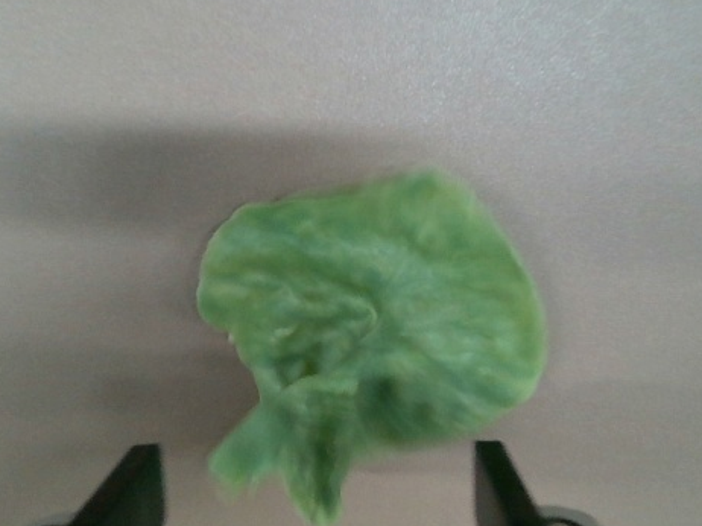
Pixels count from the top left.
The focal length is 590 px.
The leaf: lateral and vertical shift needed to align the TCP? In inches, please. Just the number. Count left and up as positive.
(-0.7, 1.4)

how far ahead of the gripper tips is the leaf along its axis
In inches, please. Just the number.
1.3

